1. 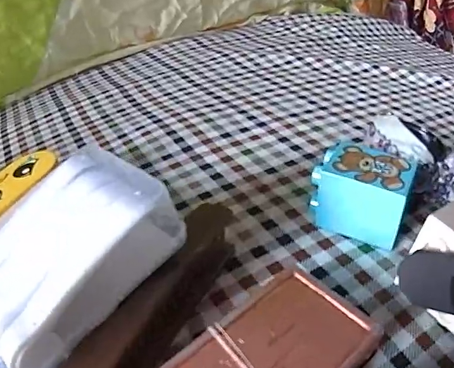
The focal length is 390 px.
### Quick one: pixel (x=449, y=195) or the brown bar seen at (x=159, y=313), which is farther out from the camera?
pixel (x=449, y=195)

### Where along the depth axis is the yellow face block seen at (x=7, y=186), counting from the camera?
0.178 meters

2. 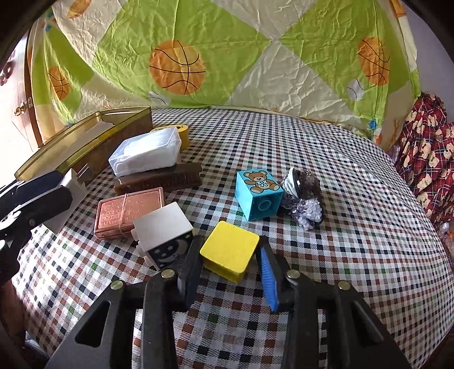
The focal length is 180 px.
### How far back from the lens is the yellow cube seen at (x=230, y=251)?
0.100 meters

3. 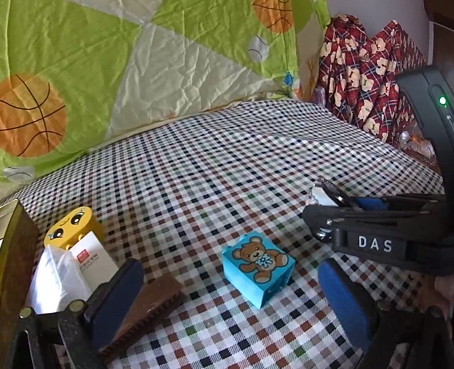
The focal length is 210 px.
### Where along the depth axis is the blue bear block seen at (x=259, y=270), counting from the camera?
0.121 meters

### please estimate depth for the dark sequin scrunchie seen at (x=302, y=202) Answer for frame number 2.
0.147 meters

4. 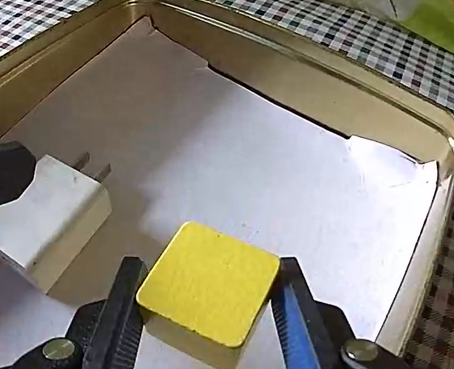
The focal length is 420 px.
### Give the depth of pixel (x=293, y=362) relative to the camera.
0.091 meters

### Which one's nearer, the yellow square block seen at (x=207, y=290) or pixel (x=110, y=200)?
the yellow square block seen at (x=207, y=290)

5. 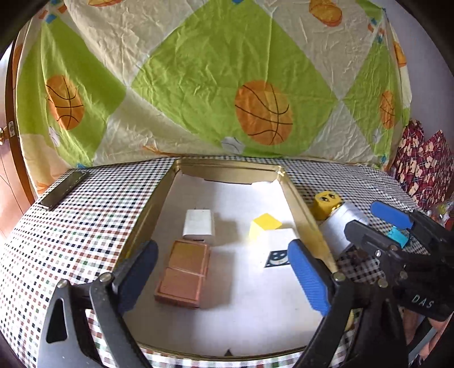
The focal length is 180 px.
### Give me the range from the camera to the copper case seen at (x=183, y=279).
0.141 meters

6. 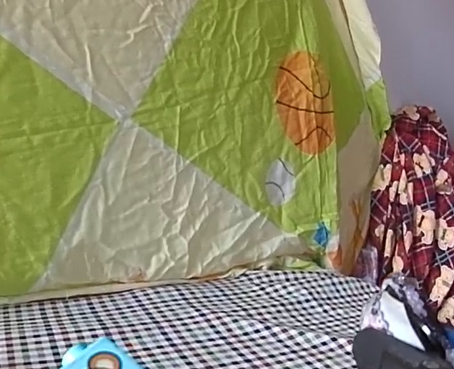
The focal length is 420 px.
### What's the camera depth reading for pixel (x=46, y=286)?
0.420 meters

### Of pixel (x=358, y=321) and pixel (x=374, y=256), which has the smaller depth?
pixel (x=358, y=321)

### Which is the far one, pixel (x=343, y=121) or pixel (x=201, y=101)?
pixel (x=343, y=121)

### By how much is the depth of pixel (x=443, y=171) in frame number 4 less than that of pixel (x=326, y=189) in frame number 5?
0.172 meters

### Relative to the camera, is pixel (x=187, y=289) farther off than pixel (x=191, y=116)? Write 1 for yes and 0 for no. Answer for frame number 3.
0

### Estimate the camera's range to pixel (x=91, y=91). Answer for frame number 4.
0.214 meters

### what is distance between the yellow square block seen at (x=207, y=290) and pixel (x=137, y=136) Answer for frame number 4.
0.121 meters

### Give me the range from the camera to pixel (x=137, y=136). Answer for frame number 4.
0.205 meters

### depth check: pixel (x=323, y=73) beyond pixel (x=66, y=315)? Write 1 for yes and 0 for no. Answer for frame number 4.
1

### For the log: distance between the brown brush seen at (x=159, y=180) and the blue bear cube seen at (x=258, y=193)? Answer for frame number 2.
0.103 meters

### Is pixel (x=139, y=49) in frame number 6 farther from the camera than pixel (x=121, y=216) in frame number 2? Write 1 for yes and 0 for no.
1

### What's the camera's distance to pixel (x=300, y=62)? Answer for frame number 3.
0.510 meters

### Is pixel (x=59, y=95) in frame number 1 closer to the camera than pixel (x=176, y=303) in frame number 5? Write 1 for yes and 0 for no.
0

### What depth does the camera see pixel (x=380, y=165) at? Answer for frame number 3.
0.267 meters

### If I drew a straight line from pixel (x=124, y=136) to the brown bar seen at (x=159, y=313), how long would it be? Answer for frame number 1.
0.170 meters

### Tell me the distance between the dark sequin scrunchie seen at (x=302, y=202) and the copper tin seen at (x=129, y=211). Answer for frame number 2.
0.156 meters

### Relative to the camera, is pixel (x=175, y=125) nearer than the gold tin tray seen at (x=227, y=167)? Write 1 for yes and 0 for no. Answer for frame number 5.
0

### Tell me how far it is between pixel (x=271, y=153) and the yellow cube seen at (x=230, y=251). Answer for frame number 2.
0.201 meters

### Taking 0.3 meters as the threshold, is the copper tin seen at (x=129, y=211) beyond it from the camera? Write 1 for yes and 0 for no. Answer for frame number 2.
0

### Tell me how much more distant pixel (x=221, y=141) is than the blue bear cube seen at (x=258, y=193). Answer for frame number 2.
0.142 meters

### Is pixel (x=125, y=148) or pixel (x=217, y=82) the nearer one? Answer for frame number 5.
pixel (x=217, y=82)

